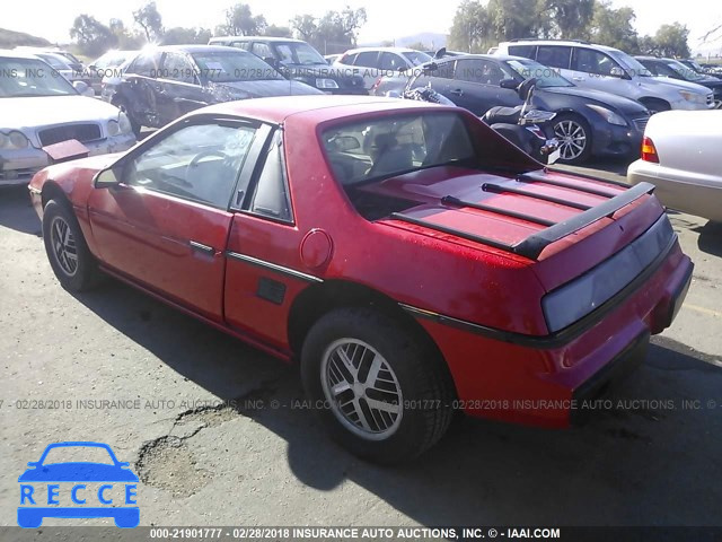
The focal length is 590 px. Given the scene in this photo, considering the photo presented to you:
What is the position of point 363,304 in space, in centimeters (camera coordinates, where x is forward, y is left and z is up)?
(252, -1, -14)

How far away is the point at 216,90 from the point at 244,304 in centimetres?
652

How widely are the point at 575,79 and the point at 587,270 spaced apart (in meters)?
9.92

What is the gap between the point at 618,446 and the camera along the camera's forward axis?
2734 mm

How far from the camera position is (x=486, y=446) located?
2.76 m

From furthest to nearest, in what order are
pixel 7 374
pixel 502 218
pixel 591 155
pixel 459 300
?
pixel 591 155, pixel 7 374, pixel 502 218, pixel 459 300

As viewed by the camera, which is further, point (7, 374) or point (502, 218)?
point (7, 374)

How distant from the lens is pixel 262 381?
10.8ft

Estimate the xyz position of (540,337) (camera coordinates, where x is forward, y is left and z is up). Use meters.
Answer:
(2.08, -0.63, -0.23)

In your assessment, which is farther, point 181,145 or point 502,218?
point 181,145

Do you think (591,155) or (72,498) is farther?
(591,155)

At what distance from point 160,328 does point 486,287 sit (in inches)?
97.7

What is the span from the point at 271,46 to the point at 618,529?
12531 millimetres

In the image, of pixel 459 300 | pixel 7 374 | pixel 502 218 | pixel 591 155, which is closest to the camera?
pixel 459 300

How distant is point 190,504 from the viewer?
7.95ft

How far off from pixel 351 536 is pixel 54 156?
13.4 ft

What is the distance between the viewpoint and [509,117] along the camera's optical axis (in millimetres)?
7344

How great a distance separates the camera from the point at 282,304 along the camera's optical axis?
9.00 ft

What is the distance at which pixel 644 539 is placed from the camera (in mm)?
2230

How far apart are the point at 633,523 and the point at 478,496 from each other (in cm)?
59

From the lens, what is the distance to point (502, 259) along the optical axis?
84.7 inches

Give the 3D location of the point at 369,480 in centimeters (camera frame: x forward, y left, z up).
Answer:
(254, -4, -90)

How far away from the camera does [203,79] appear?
8.84 metres
